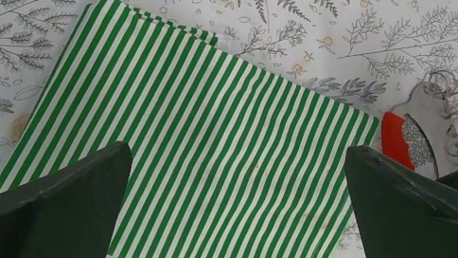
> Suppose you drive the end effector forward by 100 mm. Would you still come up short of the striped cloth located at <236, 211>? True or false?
false
